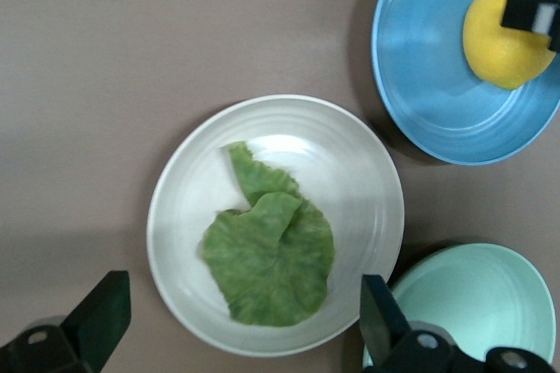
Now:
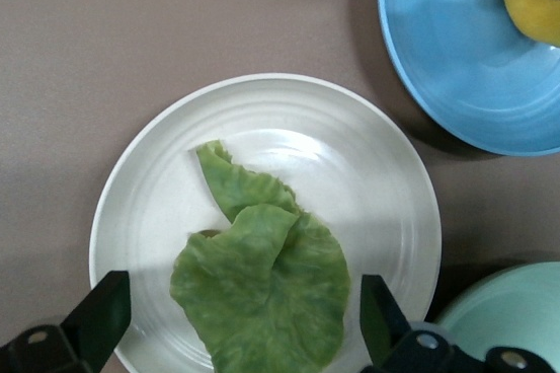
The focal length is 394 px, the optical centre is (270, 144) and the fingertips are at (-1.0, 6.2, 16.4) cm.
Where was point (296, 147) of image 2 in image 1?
[301, 149]
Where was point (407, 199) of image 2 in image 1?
[381, 192]
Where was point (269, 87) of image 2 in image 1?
[285, 104]
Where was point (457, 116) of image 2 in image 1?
[421, 131]
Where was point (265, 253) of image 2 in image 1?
[276, 228]
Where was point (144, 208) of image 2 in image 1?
[185, 190]
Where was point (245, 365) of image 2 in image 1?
[254, 311]
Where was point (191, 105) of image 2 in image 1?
[227, 116]
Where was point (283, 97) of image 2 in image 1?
[294, 111]
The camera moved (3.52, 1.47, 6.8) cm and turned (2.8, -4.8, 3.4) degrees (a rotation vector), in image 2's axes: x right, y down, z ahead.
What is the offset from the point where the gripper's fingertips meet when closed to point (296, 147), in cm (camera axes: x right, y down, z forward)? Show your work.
Same point in image 1: (301, 149)
Lens distortion: small
Without the rotation = (301, 149) rotated by (-2.8, 4.8, -3.4) degrees = (335, 166)
Disparity in x = 335 - 296 = 39 px
Pixels from centre = 335 - 270 = 65 px
Depth = (focal length · move right - pixels from centre · move ahead) / disparity = (394 · 3.52 - 65 · 6.8) / 39 = (1386.88 - 442) / 39 = 944.88 / 39 = 24.2 cm
Right of the camera = (x - centre x) · depth / focal length = (296 - 270) · 24.2 / 394 = 1.6 cm
Down from the camera = (y - centre y) · depth / focal length = (147 - 144) · 24.2 / 394 = 0.2 cm
Offset = (right, down, depth) - fingertips = (1.6, 0.2, 24.2) - (-1.0, 6.2, 16.4) = (2.6, -6.0, 7.8) cm
Between the fingers? no
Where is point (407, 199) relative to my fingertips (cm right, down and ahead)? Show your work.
Same point in image 1: (381, 192)
Lens distortion: small
Without the rotation = (381, 192) rotated by (-2.8, 4.8, -3.4) degrees = (422, 205)
Disparity in x = 422 - 407 = 15 px
Pixels from centre = 422 - 270 = 152 px
Depth = (focal length · move right - pixels from centre · move ahead) / disparity = (394 · 3.52 - 152 · 6.8) / 15 = (1386.88 - 1033.6) / 15 = 353.28 / 15 = 23.6 cm
Right of the camera = (x - centre x) · depth / focal length = (407 - 270) · 23.6 / 394 = 8.2 cm
Down from the camera = (y - centre y) · depth / focal length = (199 - 144) · 23.6 / 394 = 3.3 cm
Offset = (right, down, depth) - fingertips = (8.2, 3.3, 23.6) - (-1.0, 6.2, 16.4) = (9.2, -2.9, 7.2) cm
Between the fingers? no
